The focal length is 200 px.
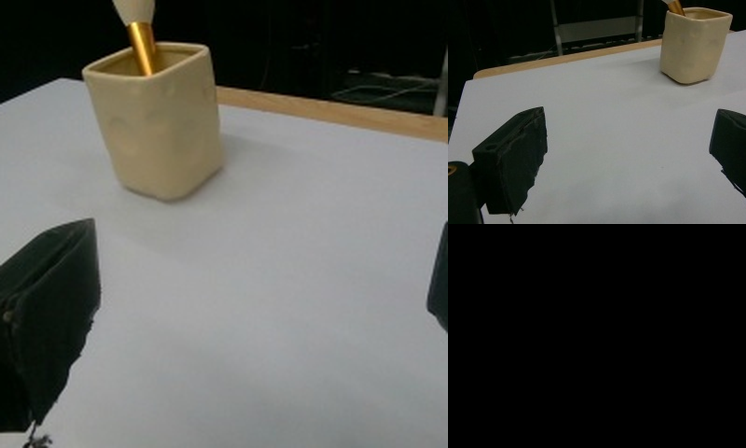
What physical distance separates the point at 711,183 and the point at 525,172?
7.55 inches

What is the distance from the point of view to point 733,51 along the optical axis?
475mm

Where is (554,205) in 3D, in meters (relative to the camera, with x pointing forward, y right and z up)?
(0.192, -0.039, -0.088)

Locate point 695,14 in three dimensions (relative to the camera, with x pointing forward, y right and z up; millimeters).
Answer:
(358, 180, 179)

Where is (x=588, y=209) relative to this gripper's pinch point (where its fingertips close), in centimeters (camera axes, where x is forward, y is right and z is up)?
(7.4, -2.5, -8.2)

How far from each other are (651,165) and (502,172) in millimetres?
184

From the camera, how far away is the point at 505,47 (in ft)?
6.706

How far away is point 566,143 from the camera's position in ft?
0.842

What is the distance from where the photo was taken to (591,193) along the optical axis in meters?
0.198

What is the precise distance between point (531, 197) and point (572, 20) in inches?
73.37

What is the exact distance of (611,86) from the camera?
364 mm

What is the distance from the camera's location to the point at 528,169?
0.264 feet

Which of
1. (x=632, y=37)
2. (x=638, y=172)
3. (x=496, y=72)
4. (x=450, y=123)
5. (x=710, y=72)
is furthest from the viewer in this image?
(x=632, y=37)

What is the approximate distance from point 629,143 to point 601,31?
64.99 inches

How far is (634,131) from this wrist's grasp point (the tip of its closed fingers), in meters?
0.159

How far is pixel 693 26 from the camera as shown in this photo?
29.2 cm

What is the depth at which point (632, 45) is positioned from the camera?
589 mm

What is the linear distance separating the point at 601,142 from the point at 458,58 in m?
1.308

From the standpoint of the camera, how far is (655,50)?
1.632 feet

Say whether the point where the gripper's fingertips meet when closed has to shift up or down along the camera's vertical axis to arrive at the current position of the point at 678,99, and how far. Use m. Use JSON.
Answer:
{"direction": "up", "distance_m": 0.028}

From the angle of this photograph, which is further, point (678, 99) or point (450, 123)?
point (450, 123)

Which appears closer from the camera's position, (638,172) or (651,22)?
(638,172)

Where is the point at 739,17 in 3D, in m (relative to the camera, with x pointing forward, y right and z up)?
(1.343, 1.002, 0.664)

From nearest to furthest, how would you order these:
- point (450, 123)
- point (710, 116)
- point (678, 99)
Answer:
1. point (710, 116)
2. point (678, 99)
3. point (450, 123)

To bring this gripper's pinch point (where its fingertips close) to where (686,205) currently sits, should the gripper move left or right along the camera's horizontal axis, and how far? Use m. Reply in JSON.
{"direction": "right", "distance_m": 0.066}

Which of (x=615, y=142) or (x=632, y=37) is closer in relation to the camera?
(x=615, y=142)
